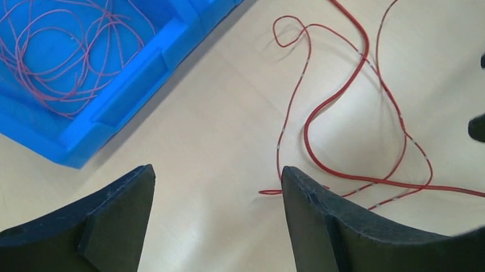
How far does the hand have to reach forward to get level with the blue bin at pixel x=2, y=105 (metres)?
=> about 0.062 m
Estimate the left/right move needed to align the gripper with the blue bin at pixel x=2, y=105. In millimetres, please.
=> left: 140 mm
